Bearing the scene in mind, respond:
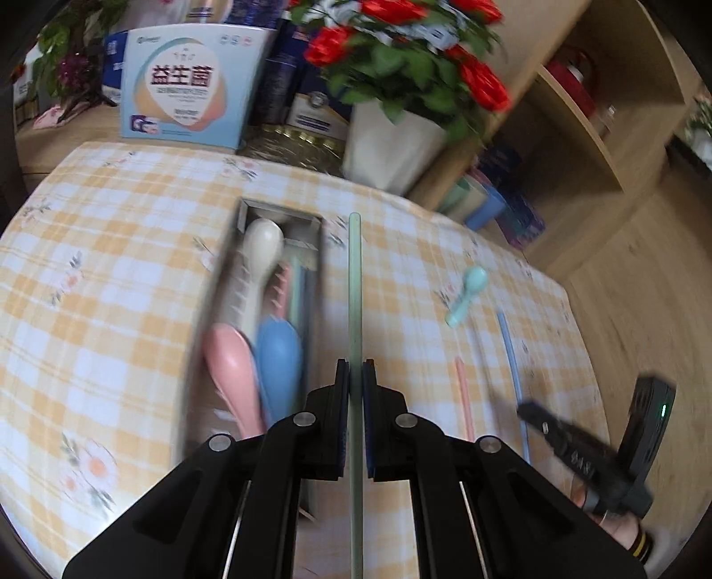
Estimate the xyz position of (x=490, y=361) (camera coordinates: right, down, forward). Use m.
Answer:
(0.186, 0.090, 0.334)

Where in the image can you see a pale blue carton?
(192, 85)

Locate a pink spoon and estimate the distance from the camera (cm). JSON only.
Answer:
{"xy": [229, 370], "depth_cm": 18.9}

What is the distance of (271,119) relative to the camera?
1.629ft

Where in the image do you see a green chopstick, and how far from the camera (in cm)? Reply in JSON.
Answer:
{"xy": [355, 285], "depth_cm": 15.2}

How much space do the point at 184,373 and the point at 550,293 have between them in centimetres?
75.8

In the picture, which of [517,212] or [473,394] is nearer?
[473,394]

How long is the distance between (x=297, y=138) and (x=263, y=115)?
9.7cm

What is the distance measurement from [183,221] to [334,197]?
0.726ft

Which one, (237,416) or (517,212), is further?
(517,212)

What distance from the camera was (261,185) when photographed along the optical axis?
347 mm

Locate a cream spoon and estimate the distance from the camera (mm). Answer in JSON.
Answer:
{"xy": [263, 250], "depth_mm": 265}

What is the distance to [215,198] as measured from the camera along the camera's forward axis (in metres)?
0.299

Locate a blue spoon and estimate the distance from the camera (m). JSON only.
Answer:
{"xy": [281, 356], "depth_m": 0.204}

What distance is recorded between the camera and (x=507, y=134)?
0.622 meters

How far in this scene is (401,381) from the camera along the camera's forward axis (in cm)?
26.3

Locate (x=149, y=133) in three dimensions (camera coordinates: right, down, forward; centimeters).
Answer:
(-39.3, -31.1, 34.3)

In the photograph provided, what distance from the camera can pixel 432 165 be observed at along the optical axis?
435 mm

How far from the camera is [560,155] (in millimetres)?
550

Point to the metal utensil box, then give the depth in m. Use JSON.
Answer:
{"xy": [317, 250], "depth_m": 0.260}

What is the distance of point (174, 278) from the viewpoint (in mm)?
221

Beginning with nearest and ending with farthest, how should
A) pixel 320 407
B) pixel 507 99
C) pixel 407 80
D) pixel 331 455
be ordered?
pixel 331 455
pixel 320 407
pixel 507 99
pixel 407 80

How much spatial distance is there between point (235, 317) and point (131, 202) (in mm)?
215
